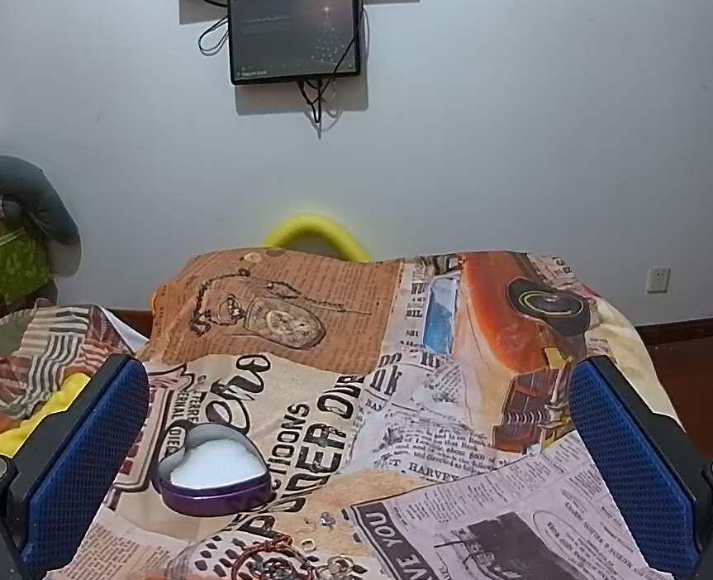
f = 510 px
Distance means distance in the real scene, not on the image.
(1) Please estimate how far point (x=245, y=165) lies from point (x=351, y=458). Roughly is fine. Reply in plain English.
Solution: That's roughly 4 ft.
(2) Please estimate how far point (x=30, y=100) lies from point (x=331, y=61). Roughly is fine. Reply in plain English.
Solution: That's roughly 4 ft.
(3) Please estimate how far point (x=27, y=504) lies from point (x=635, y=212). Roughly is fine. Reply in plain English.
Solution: That's roughly 6 ft.
